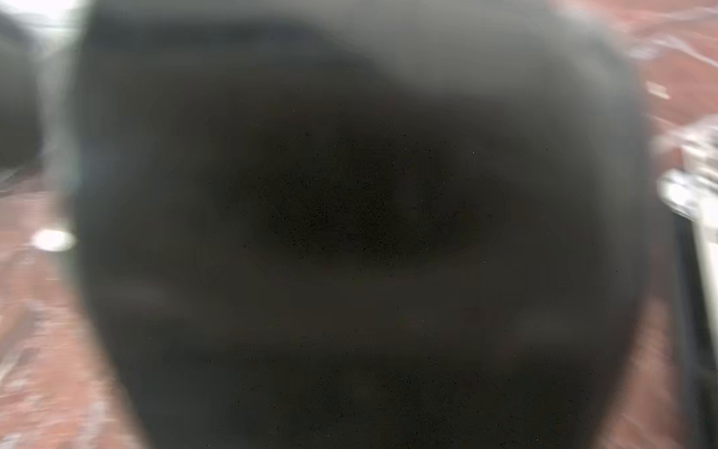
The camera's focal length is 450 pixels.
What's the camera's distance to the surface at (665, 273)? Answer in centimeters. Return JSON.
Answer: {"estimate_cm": 19.7}
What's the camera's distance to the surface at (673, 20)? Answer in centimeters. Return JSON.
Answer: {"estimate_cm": 30.2}
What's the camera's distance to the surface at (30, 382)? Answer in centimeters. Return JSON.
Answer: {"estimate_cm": 27.3}
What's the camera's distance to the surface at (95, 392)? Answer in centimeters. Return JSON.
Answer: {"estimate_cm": 25.3}
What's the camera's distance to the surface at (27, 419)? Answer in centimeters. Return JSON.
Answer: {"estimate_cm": 25.6}
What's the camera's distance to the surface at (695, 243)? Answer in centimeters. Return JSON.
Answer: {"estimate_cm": 19.7}
